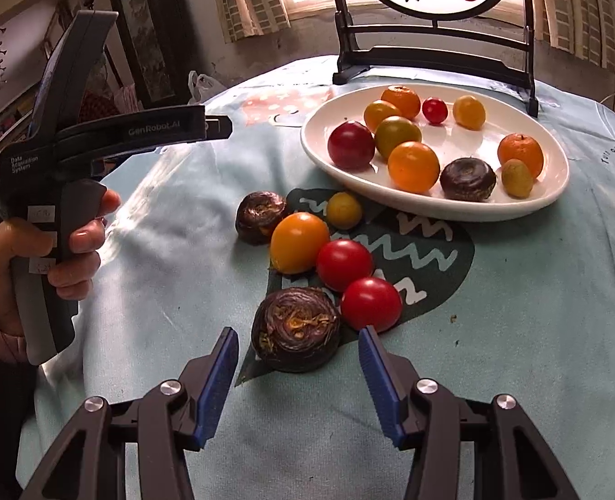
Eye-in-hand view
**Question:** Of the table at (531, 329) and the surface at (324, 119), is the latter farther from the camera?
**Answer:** yes

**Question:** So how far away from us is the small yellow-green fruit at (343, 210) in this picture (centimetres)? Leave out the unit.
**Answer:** 18.5

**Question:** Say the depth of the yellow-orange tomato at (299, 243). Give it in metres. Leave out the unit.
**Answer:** 0.163

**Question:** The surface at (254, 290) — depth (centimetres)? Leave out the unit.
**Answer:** 17.7

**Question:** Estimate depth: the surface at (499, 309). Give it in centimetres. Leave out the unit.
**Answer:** 13.0

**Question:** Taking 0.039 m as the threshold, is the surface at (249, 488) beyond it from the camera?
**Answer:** yes

